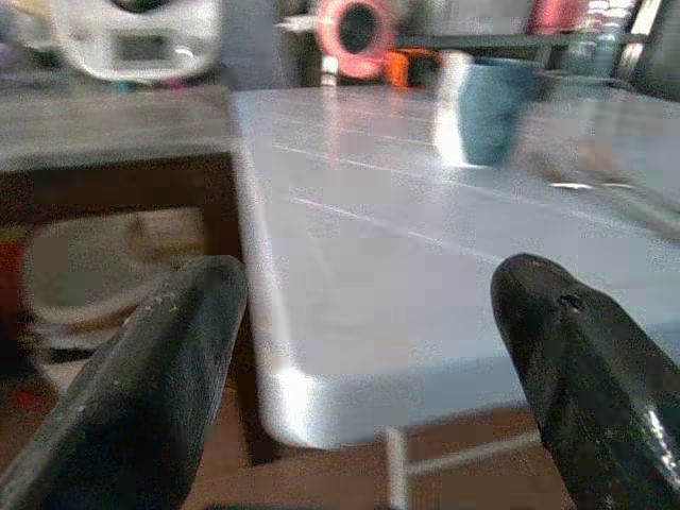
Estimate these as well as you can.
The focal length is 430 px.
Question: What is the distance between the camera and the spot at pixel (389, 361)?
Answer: Around 18.4 centimetres.

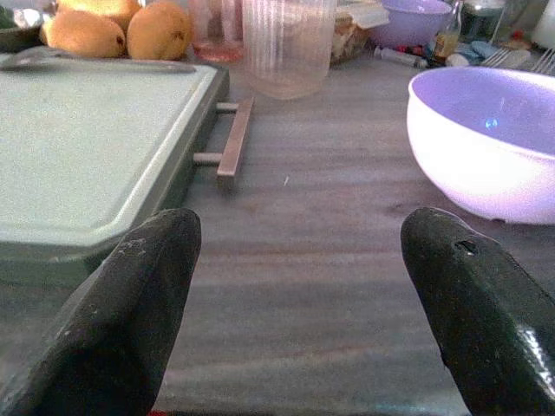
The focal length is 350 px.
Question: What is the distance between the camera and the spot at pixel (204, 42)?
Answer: Around 43.9 centimetres.

